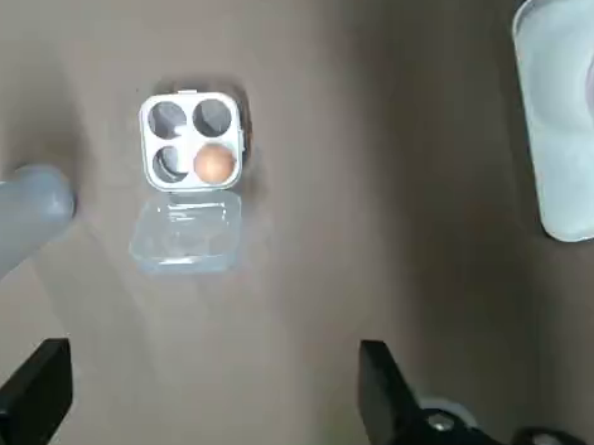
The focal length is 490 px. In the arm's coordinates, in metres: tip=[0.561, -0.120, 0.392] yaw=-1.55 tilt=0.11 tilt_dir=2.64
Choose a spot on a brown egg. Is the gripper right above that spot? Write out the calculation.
Brown egg: at (215, 161)
Spot straight below the gripper: (261, 156)
Error right in the image ≈ -0.046 m
Error up in the image ≈ 0.002 m
Image right, in the arm's axes = (cos(yaw), sin(yaw)) = (cos(-1.55), sin(-1.55)) = (0.021, -1.000)
Image up, in the arm's axes = (-sin(yaw), cos(yaw)) = (1.000, 0.021)
Move = error right · image right + error up · image up = -0.046 · (0.021, -1.000) + 0.002 · (1.000, 0.021) = (0.001, 0.046) m
New position = tip + move = (0.561, -0.120) + (0.001, 0.046) = (0.562, -0.074) m
Distance to move = √(0.001² + 0.046²) = 0.046 m
Lined up (within 0.02 m)? 0.046 ≥ 0.02, so no
